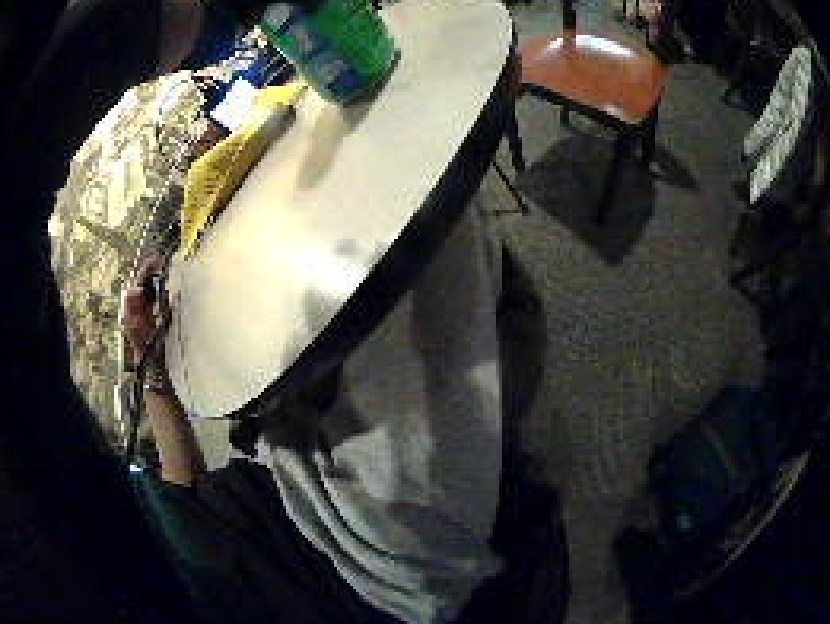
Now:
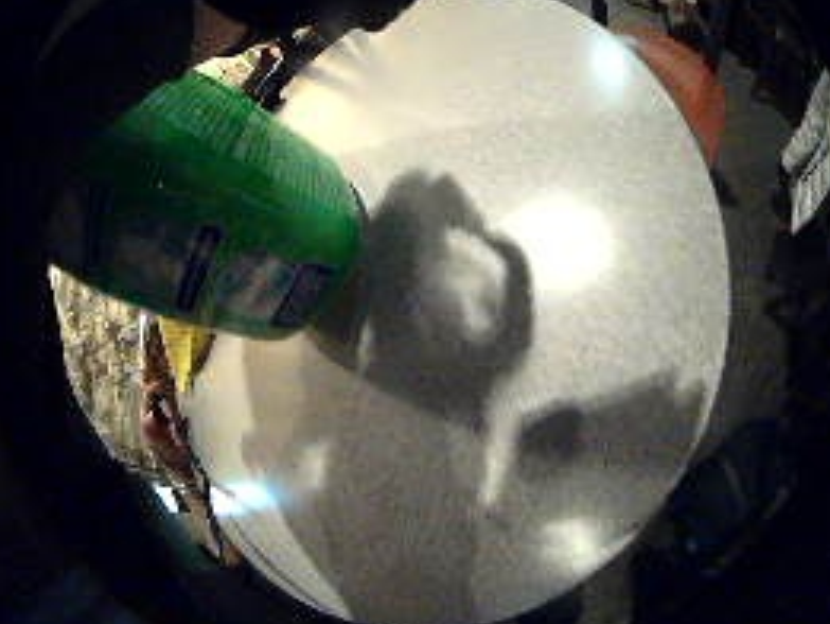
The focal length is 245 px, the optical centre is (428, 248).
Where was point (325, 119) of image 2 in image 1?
hidden
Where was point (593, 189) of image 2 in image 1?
[464, 28]
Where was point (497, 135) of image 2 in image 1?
[436, 27]
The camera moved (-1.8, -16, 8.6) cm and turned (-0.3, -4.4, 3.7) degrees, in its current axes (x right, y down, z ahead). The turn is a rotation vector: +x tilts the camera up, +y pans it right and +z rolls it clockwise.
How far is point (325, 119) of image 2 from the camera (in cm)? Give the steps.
In image 1: hidden, so can't triangulate
Depth ≈ 17.5 cm
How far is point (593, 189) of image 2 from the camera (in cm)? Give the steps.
In image 1: (464, 28)
Lens distortion: too large to triangulate
Depth ≈ 6.0 cm
